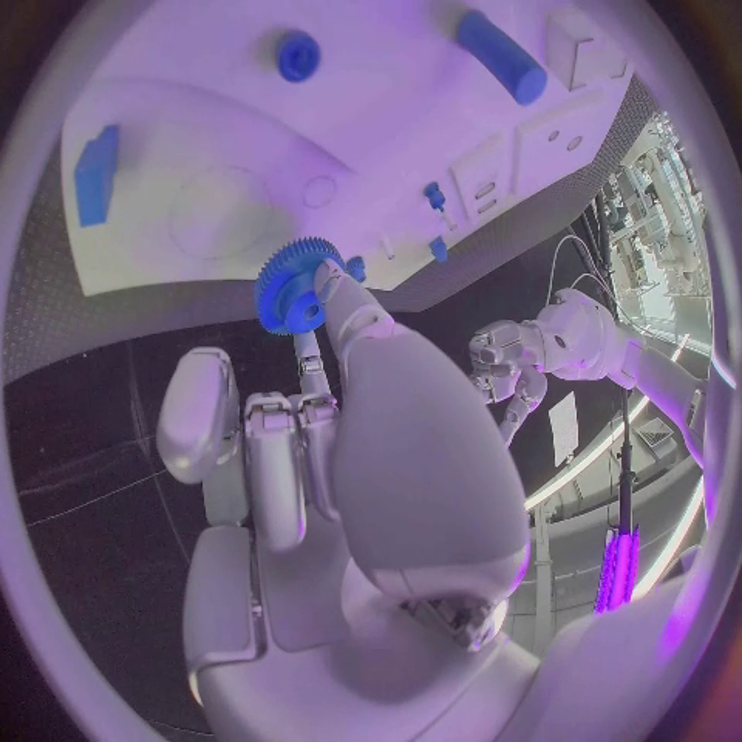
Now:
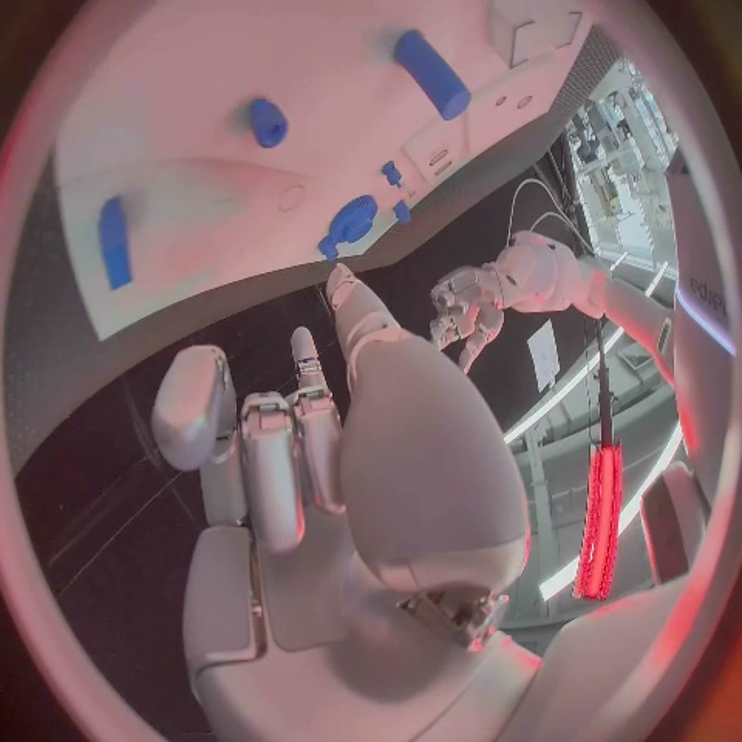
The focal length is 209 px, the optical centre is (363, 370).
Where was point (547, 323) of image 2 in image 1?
[570, 395]
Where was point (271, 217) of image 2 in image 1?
[293, 208]
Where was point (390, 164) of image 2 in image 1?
[434, 185]
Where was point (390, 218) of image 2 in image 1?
[426, 254]
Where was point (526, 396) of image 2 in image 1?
[541, 470]
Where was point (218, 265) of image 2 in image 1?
[227, 250]
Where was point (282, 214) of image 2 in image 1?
[306, 208]
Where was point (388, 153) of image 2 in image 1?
[434, 171]
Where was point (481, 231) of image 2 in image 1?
[514, 290]
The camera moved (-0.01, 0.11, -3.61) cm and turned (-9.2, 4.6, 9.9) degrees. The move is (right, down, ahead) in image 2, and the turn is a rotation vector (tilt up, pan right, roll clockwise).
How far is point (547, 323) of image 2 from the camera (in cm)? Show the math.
Same point in image 1: (570, 395)
Lens distortion: too large to triangulate
Depth by eye ≈ 92.5 cm
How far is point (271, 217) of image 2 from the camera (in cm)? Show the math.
Same point in image 1: (293, 208)
Lens distortion: too large to triangulate
Depth by eye ≈ 13.6 cm
